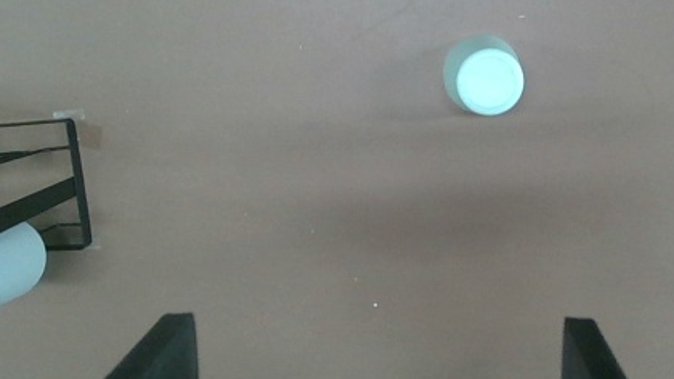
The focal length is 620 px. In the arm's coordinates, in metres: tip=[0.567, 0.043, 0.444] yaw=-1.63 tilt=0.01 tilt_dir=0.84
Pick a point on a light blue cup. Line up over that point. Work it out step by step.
Light blue cup: pixel (482, 65)
Going straight down, the gripper lands at: (415, 117)
Offset right in the image ≈ 0.058 m
Offset up in the image ≈ 0.055 m
Image right, in the arm's axes = (cos(yaw), sin(yaw)) = (cos(-1.63), sin(-1.63)) = (-0.059, -0.998)
Image up, in the arm's axes = (-sin(yaw), cos(yaw)) = (0.998, -0.059)
Move = offset right × image right + offset up × image up = 0.058 × (-0.059, -0.998) + 0.055 × (0.998, -0.059) = (0.051, -0.061) m
Target = tip + move = (0.567, 0.043) + (0.051, -0.061) = (0.618, -0.018) m
Length of the move = √(0.051² + (-0.061)²) = 0.080 m
Lined up before the move (within 0.02 m)? 0.080 ≥ 0.02, so no
